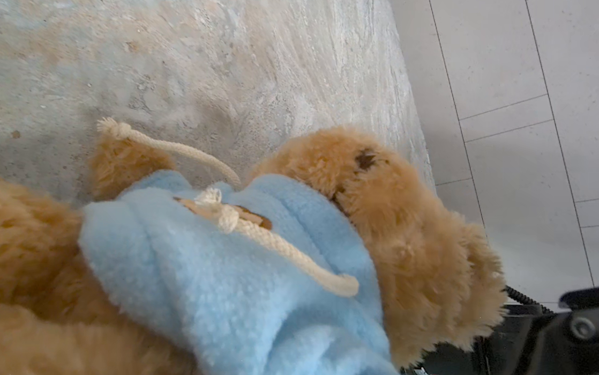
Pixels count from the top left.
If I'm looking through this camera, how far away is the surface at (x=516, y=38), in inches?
about 24.7 in
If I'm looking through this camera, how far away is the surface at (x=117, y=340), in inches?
about 3.3 in
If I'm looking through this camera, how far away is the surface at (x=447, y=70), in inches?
about 26.8 in
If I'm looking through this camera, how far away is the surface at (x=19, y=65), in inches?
about 6.0 in
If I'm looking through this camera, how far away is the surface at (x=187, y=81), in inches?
about 9.4 in
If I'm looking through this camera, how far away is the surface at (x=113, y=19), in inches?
about 7.8 in
